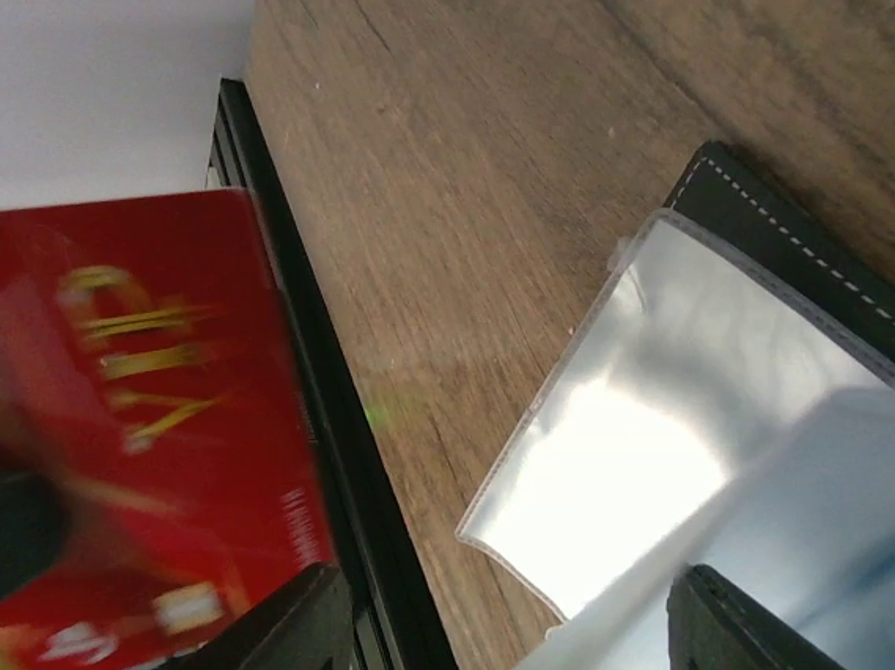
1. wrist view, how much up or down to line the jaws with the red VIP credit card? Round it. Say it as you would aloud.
three centimetres up
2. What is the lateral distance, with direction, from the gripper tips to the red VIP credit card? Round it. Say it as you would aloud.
five centimetres to the left
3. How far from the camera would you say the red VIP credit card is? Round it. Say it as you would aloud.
nine centimetres
